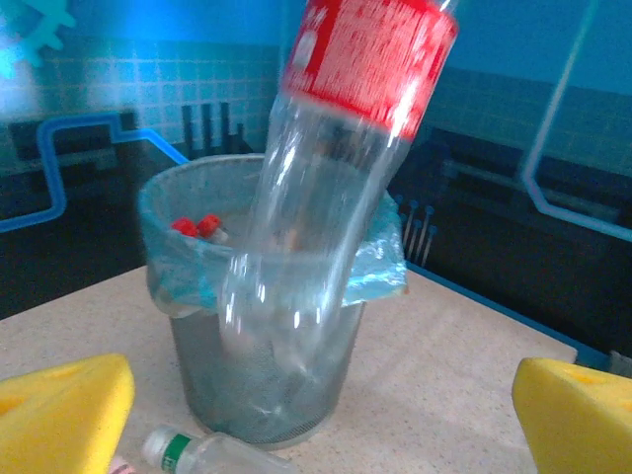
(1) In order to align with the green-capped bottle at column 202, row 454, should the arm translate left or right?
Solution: left
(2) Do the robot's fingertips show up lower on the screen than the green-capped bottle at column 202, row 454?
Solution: no
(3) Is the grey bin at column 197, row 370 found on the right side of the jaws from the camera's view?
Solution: no
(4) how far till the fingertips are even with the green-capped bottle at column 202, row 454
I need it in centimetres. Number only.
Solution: 17.6
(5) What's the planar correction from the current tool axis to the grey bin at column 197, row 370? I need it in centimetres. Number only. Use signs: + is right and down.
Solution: [-13.1, 23.9]
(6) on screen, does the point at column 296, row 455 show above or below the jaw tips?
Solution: below
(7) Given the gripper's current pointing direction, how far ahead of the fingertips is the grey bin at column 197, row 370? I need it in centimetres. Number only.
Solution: 22.8
